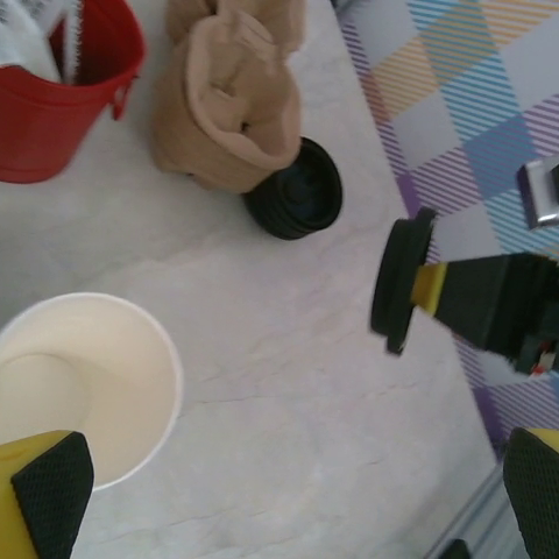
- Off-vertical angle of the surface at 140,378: 4 degrees
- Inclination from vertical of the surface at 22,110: 2 degrees
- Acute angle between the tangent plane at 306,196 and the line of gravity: 79 degrees
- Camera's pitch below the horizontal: 47 degrees
